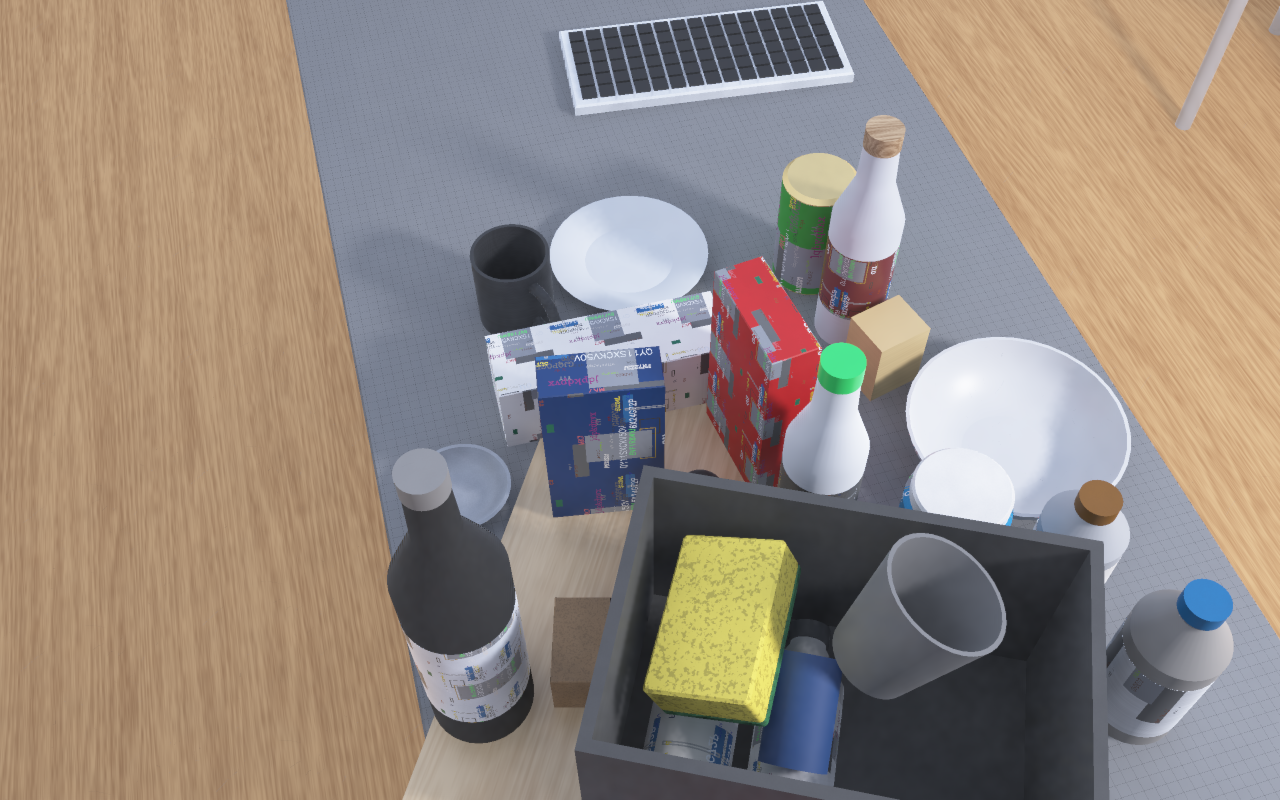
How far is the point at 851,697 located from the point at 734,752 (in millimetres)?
97

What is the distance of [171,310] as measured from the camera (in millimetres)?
2039

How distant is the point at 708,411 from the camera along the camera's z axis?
3.430 feet

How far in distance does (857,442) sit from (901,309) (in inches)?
9.09

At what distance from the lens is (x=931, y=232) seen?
118.3 centimetres

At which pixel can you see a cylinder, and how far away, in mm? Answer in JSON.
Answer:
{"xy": [802, 714], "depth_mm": 771}

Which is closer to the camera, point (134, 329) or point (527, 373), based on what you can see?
point (527, 373)

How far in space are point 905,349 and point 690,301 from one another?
0.607 feet

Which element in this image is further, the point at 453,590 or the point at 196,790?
the point at 196,790

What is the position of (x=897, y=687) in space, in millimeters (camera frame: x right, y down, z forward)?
(160, 179, 761)

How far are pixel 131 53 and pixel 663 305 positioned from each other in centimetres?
185.1

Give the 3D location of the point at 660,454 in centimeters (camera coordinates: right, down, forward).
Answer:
(1.6, 4.2, 93.5)

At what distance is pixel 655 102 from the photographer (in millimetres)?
1289

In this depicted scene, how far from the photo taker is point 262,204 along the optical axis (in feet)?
7.17

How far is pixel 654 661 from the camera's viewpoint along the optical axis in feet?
2.55

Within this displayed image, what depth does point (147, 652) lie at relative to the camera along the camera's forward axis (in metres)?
1.67

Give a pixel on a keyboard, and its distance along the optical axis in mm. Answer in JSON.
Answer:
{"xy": [702, 57], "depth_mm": 1317}

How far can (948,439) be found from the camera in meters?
1.03

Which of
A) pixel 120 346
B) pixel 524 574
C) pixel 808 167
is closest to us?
pixel 524 574
